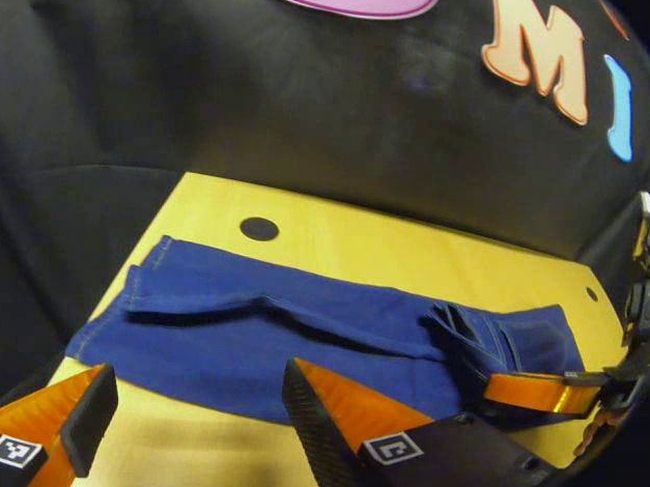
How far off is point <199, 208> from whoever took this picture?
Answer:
Roughly 45.1 cm.
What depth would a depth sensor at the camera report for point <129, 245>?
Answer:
It's about 56.7 cm away.
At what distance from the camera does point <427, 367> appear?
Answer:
Maybe 33.2 cm.
